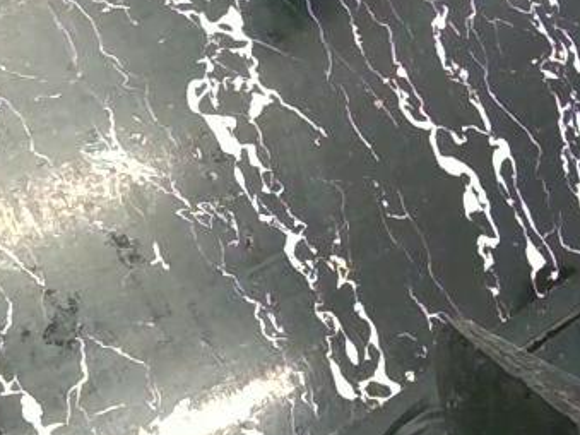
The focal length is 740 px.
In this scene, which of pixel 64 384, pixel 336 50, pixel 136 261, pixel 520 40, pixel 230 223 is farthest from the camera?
pixel 520 40

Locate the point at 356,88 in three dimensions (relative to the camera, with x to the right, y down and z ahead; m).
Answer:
(0.041, -0.082, 0.480)

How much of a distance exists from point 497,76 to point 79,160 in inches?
12.24

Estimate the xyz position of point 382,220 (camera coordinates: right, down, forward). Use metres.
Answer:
(0.056, 0.002, 0.466)

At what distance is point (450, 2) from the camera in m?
0.54

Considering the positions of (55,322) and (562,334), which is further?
(562,334)

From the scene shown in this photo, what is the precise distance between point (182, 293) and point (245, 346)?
0.151 feet

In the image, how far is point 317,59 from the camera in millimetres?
471

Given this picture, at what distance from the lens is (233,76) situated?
17.23 inches

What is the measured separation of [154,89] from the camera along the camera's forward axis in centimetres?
41.1

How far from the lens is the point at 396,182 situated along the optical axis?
1.568ft

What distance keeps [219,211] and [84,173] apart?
0.255ft

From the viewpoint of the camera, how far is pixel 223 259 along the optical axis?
408mm

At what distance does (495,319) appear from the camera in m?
0.49

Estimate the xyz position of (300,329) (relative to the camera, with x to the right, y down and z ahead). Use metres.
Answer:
(0.005, 0.064, 0.421)

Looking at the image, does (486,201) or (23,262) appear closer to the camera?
(23,262)

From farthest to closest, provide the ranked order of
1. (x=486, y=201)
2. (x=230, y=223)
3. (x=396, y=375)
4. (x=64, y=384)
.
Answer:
(x=486, y=201) → (x=396, y=375) → (x=230, y=223) → (x=64, y=384)

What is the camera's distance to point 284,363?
1.350 ft

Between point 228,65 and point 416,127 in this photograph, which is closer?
point 228,65

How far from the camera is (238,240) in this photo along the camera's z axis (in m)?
0.41

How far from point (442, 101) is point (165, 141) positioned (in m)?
0.20

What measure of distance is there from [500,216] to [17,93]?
0.32 metres

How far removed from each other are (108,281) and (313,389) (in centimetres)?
13.1
